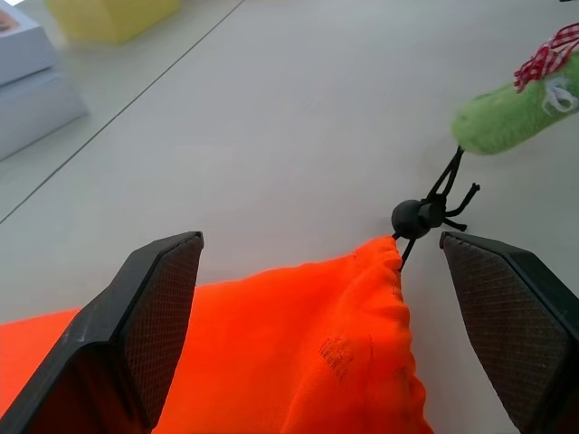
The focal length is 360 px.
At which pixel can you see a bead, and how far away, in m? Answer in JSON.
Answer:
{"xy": [412, 218], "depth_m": 0.140}

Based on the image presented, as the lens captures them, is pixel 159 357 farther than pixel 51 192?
No

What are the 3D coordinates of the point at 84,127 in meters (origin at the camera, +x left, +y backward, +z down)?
(0.155, -0.269, -0.069)

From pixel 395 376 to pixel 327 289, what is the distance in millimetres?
40

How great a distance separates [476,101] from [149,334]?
0.158m

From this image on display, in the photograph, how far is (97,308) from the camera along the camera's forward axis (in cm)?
6.1

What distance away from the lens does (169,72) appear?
311mm

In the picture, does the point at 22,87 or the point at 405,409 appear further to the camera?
the point at 22,87

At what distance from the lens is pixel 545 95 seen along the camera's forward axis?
0.132m

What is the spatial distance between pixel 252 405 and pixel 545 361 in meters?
0.070

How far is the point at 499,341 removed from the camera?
0.076 meters

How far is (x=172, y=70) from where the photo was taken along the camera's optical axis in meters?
0.314

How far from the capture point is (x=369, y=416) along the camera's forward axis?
0.086m

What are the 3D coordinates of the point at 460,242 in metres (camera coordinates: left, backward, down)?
(-0.045, -0.094, 0.007)

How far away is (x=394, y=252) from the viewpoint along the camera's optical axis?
120 millimetres

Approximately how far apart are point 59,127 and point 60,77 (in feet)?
0.124

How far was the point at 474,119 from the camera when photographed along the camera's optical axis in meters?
0.153

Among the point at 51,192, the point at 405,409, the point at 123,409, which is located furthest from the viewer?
the point at 51,192
